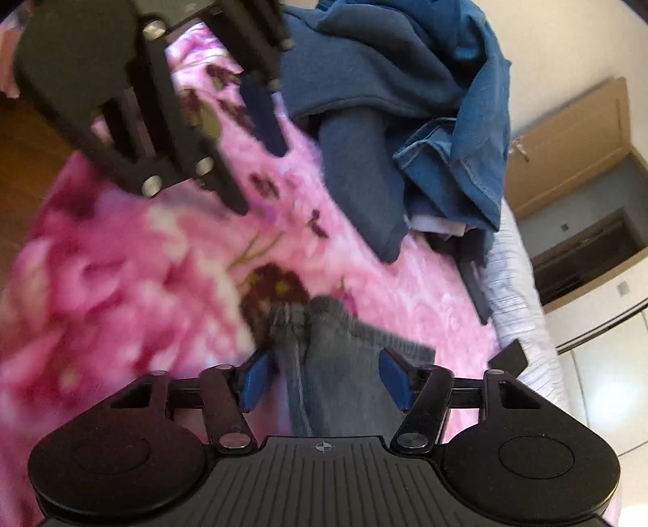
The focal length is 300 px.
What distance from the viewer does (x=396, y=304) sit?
273 mm

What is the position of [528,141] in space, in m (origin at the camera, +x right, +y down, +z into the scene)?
(1.184, -0.801, 1.306)

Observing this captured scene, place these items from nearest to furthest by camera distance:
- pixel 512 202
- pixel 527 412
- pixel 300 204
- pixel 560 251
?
pixel 527 412 < pixel 300 204 < pixel 512 202 < pixel 560 251

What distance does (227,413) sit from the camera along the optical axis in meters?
0.064

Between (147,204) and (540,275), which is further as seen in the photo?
(540,275)

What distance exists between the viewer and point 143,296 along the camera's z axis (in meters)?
0.106

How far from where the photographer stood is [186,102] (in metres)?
0.169

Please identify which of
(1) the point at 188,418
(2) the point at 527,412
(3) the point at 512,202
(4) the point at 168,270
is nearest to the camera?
(2) the point at 527,412

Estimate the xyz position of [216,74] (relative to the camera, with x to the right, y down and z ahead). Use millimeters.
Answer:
(-98, -184, 209)

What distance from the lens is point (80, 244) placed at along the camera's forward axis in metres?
0.090

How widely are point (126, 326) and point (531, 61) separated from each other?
1.908 m

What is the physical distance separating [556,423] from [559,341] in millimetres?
2073

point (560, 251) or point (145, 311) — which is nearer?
point (145, 311)

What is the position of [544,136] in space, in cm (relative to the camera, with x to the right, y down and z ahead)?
(129.5, -84.2, 125.6)

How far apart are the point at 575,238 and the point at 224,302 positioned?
132.13 inches

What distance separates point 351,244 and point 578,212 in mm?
3275

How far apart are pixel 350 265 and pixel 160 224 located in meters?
0.148

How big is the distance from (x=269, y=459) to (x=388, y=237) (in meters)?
0.251

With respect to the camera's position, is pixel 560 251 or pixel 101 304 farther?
pixel 560 251

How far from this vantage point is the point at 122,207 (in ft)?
0.365

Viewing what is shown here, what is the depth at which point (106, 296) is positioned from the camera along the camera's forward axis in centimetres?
9.3

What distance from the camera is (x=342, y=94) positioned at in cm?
24.1

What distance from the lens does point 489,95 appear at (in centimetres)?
23.4
